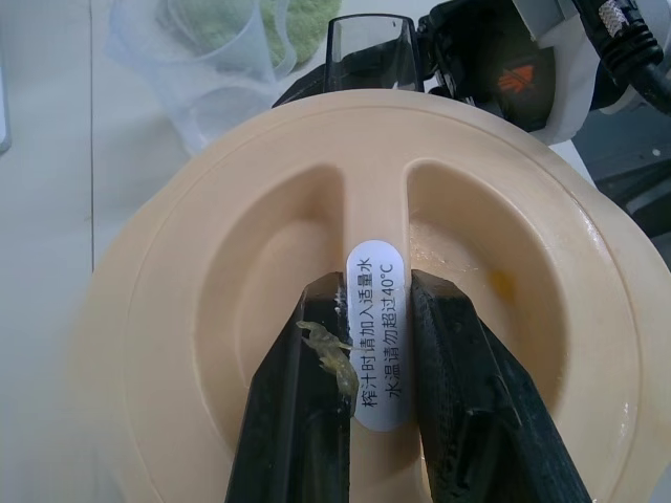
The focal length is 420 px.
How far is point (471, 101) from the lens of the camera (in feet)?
0.487

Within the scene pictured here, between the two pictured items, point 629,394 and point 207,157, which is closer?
point 629,394

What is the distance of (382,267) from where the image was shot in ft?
0.319

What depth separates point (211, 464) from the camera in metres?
0.089

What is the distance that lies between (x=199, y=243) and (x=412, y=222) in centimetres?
6.3

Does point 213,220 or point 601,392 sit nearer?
point 601,392

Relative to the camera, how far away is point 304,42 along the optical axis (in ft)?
1.172

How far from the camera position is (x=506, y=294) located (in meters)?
0.117

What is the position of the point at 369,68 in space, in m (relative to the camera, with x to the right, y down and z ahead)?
(0.012, -0.064, 0.143)

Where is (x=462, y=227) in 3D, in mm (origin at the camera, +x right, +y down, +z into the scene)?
(39, -8, 125)

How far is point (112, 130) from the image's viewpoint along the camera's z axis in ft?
1.106

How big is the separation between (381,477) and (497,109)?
12.1cm

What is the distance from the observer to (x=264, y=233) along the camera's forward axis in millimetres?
124

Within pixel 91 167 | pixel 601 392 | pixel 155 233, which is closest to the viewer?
pixel 601 392

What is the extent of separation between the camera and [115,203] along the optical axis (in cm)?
31.4

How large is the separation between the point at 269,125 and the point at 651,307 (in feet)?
0.386

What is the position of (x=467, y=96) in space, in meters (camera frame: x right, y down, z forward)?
(0.048, -0.057, 0.149)

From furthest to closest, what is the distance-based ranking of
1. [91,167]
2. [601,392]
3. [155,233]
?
[91,167], [155,233], [601,392]

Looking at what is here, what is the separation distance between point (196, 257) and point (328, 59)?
87mm

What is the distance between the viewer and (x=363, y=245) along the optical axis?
0.331ft

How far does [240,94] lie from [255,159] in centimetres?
25.3

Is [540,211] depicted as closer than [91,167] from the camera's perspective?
Yes

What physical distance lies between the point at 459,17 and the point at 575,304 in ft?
0.352
